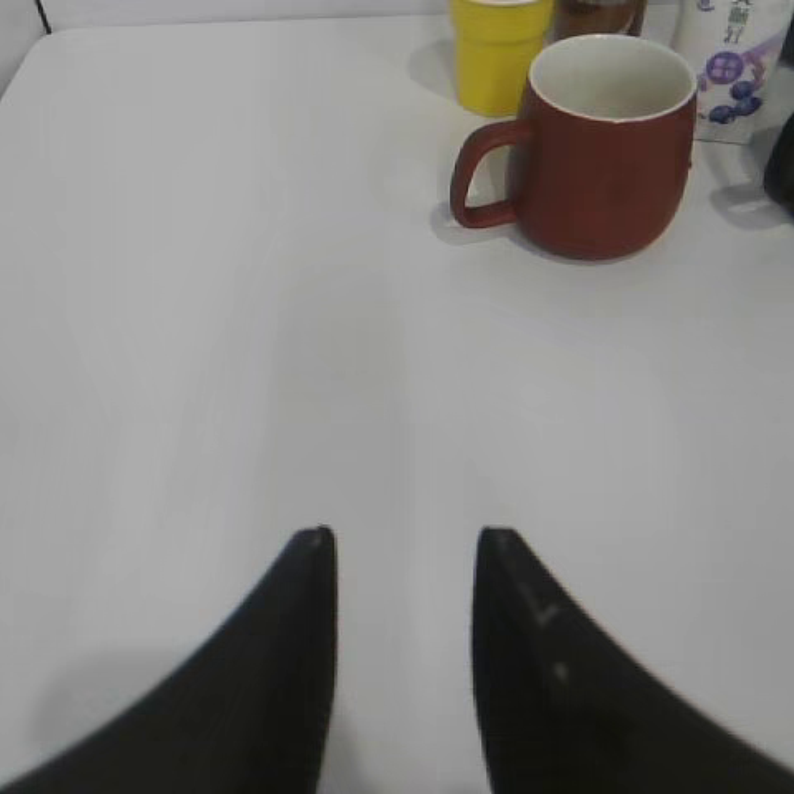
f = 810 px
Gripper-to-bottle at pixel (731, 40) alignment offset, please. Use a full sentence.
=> Depth aside, aligning with the bottle at pixel (731, 40) needs a move of 18.1 cm to the right and 8.3 cm up.
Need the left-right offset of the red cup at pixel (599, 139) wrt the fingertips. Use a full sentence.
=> The side-to-side move that centers the gripper on the red cup at pixel (599, 139) is 9.1 cm to the right.
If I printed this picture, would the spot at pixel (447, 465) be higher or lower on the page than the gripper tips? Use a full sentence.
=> In the picture, the spot at pixel (447, 465) appears higher than the gripper tips.
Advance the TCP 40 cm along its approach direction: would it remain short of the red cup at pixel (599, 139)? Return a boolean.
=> false
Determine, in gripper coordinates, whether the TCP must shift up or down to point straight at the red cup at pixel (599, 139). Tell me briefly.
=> Move the gripper up.
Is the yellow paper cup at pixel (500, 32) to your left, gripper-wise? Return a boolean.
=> false
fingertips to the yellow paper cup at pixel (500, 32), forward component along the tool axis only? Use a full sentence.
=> Measured along the approach axis, the fingertips are short of the yellow paper cup at pixel (500, 32) by 40.3 cm.
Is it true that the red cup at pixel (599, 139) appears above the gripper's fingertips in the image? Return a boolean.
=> True.
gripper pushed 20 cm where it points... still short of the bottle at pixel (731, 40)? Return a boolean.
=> true
